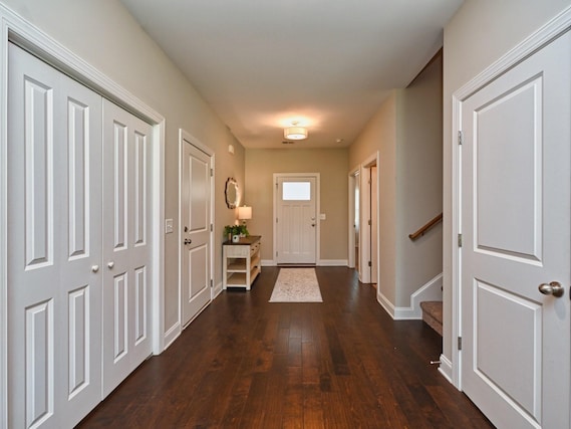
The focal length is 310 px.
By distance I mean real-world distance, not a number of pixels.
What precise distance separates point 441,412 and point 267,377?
1.13m

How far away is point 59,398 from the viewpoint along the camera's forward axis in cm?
161

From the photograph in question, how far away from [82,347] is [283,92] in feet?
9.71

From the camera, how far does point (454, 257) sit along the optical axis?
6.92 feet

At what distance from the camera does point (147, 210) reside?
2.53 meters

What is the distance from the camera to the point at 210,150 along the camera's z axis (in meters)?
4.08

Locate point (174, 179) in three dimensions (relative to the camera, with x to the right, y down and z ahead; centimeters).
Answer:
(-103, -33, 293)

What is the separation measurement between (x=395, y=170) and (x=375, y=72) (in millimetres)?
1048

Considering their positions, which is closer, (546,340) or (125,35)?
(546,340)

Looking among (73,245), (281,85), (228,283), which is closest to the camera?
(73,245)

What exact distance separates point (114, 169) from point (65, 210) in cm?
51

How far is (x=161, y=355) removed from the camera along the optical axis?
2617mm

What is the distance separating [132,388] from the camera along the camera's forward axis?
213 centimetres

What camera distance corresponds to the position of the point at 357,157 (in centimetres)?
556

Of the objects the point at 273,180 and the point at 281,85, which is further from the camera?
the point at 273,180

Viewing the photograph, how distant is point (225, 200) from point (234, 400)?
3.45 m

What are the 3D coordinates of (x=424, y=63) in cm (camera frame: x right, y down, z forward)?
(129, -139, 283)

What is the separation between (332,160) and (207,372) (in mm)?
5253

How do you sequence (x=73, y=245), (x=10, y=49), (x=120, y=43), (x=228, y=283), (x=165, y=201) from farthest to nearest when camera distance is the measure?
(x=228, y=283)
(x=165, y=201)
(x=120, y=43)
(x=73, y=245)
(x=10, y=49)

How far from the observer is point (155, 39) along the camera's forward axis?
250cm

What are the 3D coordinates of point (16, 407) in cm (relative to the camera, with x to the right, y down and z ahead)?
(-114, 82, 136)

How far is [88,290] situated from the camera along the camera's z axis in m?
1.83
